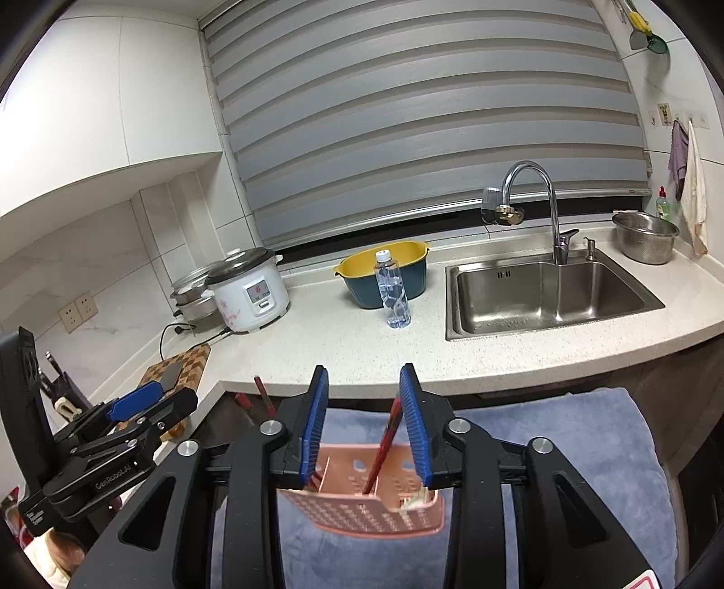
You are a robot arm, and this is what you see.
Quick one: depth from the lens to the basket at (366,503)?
Maybe 21.8 centimetres.

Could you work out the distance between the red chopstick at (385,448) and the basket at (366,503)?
Just about 6.0 centimetres.

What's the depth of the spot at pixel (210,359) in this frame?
About 76.5 centimetres from the camera.

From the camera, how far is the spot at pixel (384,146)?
84.4 centimetres, roughly.

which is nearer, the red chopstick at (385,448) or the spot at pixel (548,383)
The red chopstick at (385,448), I think.

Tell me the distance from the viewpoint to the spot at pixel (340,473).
The spot at pixel (340,473) sits about 29.5 centimetres away.

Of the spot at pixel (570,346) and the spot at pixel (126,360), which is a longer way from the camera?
The spot at pixel (126,360), it's more distant.

